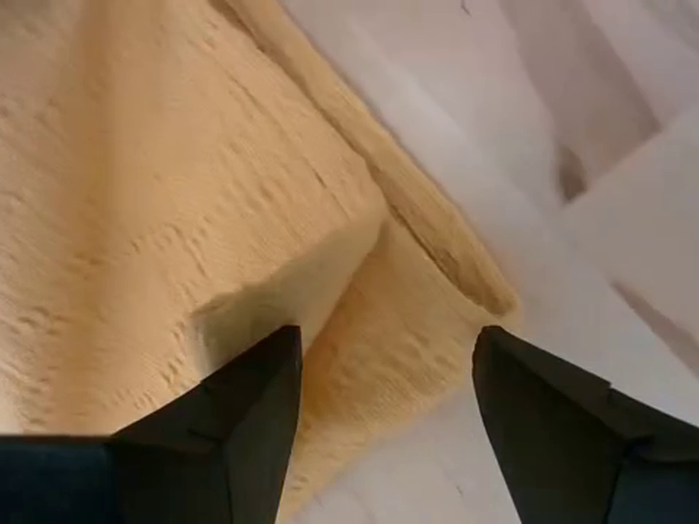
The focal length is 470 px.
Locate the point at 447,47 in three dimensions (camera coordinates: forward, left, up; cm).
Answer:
(12.6, -2.6, 5.7)

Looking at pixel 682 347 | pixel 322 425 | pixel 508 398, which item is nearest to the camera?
pixel 508 398

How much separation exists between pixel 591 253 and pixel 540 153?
28 mm

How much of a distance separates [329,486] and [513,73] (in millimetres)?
145

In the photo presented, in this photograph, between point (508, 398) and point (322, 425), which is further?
point (322, 425)

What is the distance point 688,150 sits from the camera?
108 millimetres

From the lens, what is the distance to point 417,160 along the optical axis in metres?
0.135

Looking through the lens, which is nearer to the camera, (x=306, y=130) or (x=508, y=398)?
(x=508, y=398)

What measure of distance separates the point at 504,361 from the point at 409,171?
67 mm

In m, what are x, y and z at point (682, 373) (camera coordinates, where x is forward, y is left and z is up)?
(0.115, -0.080, -0.027)

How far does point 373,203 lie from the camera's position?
137 mm

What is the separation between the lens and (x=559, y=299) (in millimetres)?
125

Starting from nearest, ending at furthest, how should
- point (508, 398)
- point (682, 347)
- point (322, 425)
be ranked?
point (508, 398)
point (682, 347)
point (322, 425)

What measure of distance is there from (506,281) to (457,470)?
0.062 meters

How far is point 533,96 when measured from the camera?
11.9 cm

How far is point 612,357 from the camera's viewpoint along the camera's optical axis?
0.121 meters

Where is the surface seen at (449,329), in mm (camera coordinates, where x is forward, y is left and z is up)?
(136, -28, -19)

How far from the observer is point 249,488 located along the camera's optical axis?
0.067m

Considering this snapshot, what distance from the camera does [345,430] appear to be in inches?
5.94

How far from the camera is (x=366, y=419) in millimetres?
149

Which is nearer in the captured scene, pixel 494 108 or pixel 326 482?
pixel 494 108

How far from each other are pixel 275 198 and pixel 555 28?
3.42 inches

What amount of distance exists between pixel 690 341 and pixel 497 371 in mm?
59
